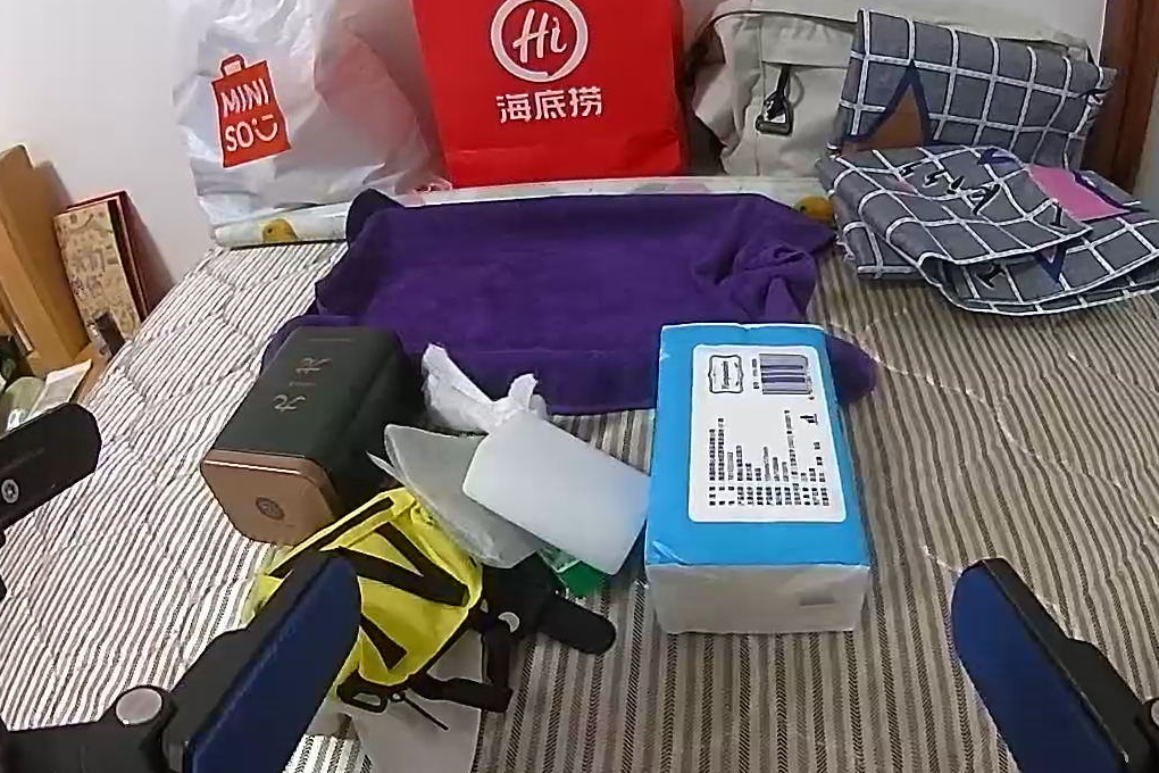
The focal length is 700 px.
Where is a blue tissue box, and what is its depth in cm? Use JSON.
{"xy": [752, 542], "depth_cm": 26.7}
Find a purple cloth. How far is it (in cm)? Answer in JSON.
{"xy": [563, 291], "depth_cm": 51.4}
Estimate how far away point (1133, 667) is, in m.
0.258
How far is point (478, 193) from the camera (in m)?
0.586
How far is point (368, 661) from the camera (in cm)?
23.0
